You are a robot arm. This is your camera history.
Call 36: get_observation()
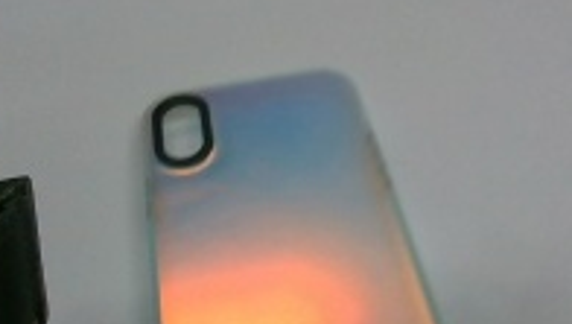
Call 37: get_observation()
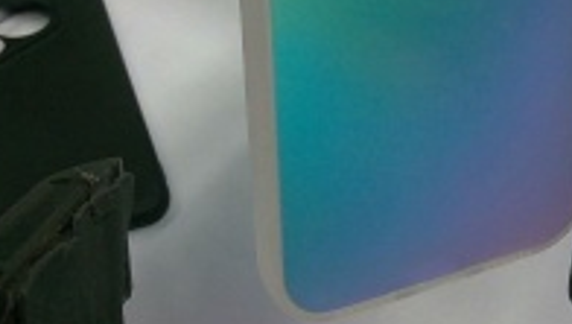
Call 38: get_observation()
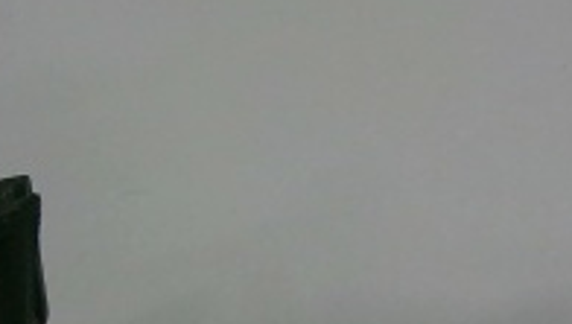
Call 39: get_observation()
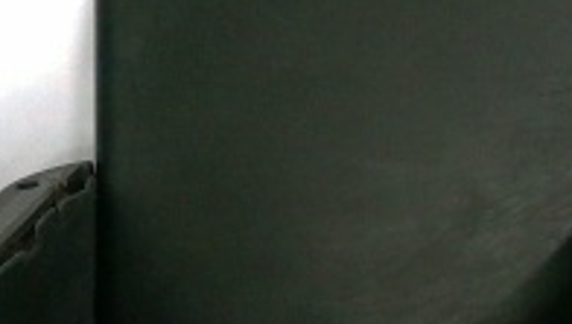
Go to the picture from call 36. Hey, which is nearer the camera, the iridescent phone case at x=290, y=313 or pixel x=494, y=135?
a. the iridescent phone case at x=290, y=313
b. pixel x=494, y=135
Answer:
a.
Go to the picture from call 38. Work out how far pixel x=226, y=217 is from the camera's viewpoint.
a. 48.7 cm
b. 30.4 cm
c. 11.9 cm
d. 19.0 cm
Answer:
d.
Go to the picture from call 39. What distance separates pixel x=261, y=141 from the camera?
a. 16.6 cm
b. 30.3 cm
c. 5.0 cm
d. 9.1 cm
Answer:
d.
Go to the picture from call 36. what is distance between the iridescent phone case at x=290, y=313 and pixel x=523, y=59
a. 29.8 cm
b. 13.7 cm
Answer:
b.
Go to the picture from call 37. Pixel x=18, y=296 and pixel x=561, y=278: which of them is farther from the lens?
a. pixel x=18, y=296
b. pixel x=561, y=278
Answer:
b.
